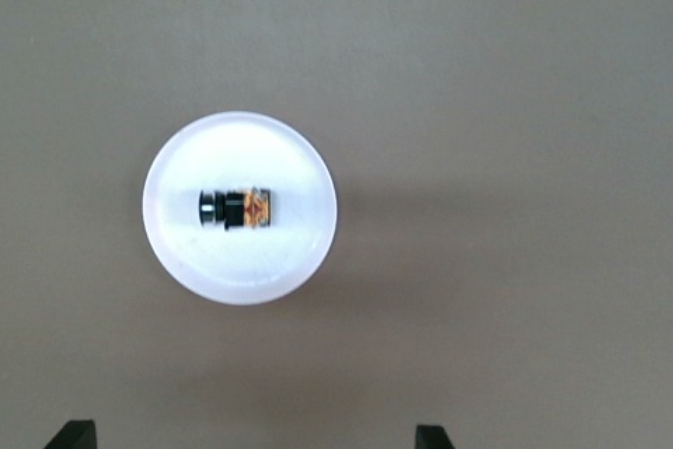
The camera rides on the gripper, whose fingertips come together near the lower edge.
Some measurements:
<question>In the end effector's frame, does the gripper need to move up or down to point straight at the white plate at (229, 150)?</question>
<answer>Shift up.</answer>
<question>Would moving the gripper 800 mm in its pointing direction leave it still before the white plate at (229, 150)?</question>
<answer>no</answer>
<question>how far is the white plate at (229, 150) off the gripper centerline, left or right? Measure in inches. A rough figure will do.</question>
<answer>Maybe 2 in to the left.</answer>
